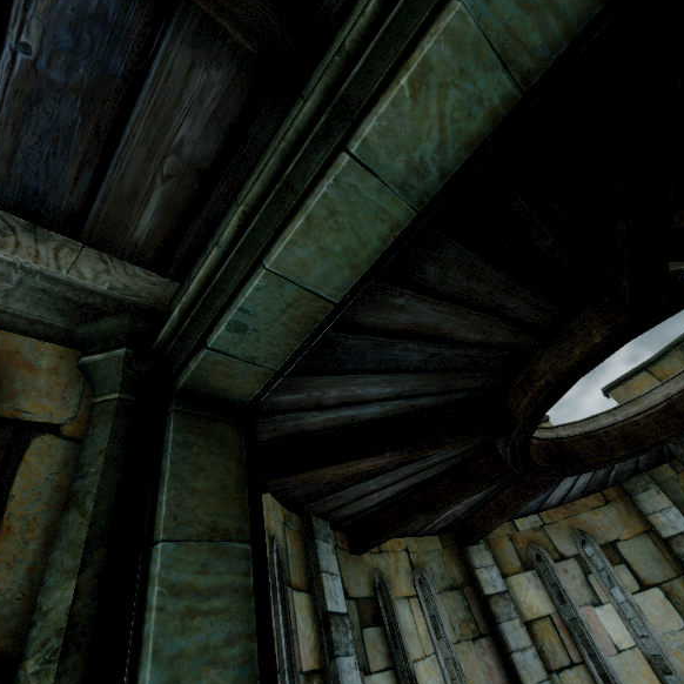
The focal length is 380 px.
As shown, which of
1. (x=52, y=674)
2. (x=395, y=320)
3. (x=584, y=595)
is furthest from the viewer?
(x=584, y=595)

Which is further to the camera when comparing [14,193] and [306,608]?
[306,608]

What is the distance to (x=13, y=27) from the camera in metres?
1.38

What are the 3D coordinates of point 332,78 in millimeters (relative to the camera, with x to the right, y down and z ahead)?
(-32, -846, 1181)

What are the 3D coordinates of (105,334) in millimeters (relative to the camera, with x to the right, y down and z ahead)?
(-1110, -40, 1762)

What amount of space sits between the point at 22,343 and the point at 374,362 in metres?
2.08

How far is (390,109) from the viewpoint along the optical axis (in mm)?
1157

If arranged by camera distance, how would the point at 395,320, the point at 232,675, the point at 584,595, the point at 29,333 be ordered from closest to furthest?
1. the point at 232,675
2. the point at 29,333
3. the point at 395,320
4. the point at 584,595

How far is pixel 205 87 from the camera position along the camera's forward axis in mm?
1639

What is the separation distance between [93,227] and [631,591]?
8.92 m

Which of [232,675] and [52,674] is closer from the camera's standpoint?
[52,674]

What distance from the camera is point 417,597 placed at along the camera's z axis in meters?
5.73

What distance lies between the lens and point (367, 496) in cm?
475

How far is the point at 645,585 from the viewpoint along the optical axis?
20.9 ft

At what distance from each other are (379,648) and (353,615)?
0.55 m

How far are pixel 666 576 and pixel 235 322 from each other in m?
8.50

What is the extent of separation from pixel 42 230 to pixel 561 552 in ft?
28.2

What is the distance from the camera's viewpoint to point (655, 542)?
6628 millimetres

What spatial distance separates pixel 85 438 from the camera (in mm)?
1519

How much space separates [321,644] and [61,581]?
3591 millimetres

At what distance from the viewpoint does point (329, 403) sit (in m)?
3.15

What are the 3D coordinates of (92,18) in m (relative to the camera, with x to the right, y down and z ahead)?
(-0.96, -1.24, 1.41)

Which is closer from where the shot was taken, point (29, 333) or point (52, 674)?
point (52, 674)
